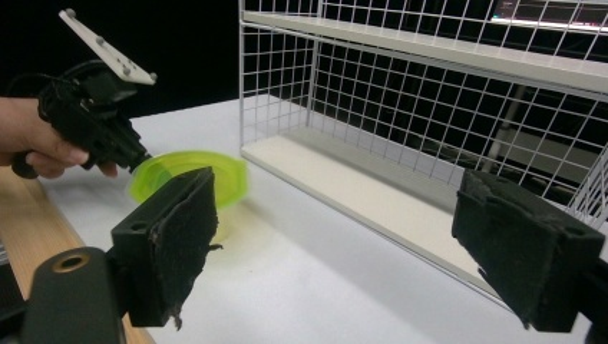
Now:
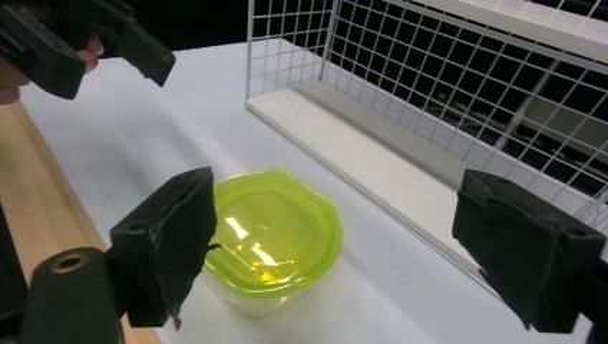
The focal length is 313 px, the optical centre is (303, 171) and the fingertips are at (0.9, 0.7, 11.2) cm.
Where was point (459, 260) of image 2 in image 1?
[459, 272]
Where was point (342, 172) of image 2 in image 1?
[336, 203]
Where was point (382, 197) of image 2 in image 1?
[377, 221]
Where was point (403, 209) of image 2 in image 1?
[399, 231]
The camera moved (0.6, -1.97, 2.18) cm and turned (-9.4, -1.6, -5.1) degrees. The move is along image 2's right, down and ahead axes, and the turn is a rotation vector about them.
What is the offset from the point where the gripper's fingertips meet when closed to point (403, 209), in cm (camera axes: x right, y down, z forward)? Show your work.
In image 1: (399, 231)
Lens distortion: small
Without the rotation = (399, 231) rotated by (9.4, 1.6, 5.1) degrees = (403, 188)
Disparity in y = 188 - 209 = -21 px
Pixels from centre = 188 - 171 = 17 px
Depth = (focal length * move down - pixels from centre * move ahead) / disparity = (313 * (-1.97) - 17 * 2.18) / (-21) = (-616.61 - 37.06) / (-21) = -653.67 / (-21) = 31.1 cm
Right of the camera = (x - centre x) * depth / focal length = (403 - 303) * 31.1 / 313 = 9.9 cm
Down from the camera = (y - centre y) * depth / focal length = (209 - 171) * 31.1 / 313 = 3.8 cm
Offset = (right, down, depth) - fingertips = (9.9, 3.8, 31.1) - (0.9, 0.7, 11.2) = (9.0, 3.1, 19.9) cm
Between the fingers? no
